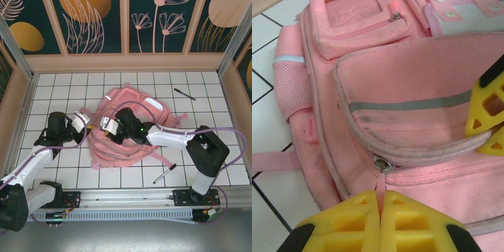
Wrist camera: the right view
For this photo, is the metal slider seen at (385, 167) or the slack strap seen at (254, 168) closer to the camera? metal slider
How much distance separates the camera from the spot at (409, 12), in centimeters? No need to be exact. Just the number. 27
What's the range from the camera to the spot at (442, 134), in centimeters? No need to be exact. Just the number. 13
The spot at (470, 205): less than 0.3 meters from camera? Yes
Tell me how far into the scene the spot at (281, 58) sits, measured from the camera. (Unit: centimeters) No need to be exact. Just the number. 26
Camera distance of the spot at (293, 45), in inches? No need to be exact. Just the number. 11
